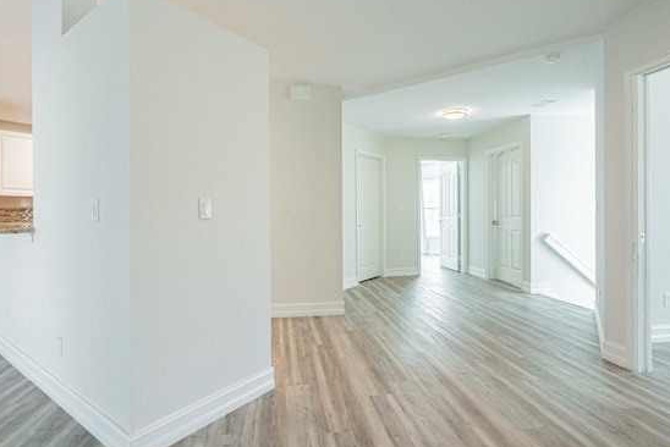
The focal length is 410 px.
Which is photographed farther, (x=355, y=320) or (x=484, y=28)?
(x=355, y=320)

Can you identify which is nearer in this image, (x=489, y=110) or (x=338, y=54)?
(x=338, y=54)

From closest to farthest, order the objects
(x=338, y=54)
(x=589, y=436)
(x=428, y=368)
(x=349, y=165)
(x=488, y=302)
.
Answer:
(x=589, y=436), (x=428, y=368), (x=338, y=54), (x=488, y=302), (x=349, y=165)

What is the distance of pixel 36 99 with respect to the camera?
2.61 meters

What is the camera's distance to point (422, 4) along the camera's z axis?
9.37ft

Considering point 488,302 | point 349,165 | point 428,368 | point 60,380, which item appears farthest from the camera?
point 349,165

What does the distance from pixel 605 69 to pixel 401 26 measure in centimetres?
163

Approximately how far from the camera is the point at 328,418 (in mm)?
2267

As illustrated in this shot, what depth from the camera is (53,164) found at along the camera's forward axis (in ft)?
7.92

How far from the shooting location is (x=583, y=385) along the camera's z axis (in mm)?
2657

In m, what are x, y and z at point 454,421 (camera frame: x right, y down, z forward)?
(0.65, 1.08, 2.21)

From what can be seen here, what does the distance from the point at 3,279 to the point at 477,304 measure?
4.77 metres

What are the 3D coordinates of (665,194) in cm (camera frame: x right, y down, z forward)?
(291, -25, 353)

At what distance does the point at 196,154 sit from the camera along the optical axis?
2199 mm

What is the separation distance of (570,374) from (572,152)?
4245 mm

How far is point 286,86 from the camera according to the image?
181 inches

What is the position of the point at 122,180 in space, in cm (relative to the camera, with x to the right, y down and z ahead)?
(-97, -20, 190)

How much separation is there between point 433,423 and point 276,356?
1.48m

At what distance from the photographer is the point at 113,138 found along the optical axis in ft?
6.40

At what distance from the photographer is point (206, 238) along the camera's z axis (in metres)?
2.26

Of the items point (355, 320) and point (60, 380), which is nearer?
point (60, 380)

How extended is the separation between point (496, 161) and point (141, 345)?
647cm

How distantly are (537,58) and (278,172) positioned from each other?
9.22ft
